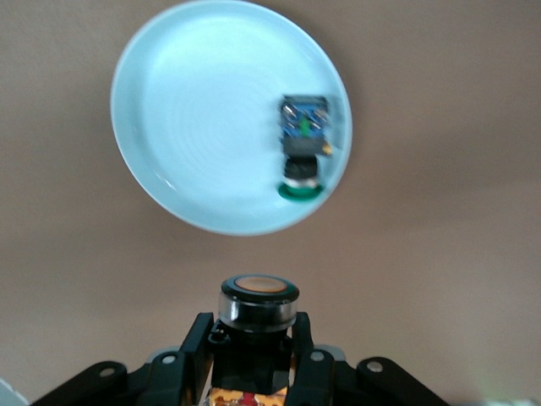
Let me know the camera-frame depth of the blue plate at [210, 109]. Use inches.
10.3 in
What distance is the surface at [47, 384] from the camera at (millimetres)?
498 mm
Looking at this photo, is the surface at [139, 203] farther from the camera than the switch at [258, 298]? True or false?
true
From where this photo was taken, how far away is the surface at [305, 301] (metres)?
0.368 m
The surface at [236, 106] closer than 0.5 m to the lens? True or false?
true
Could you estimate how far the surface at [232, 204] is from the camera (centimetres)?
30.5 cm
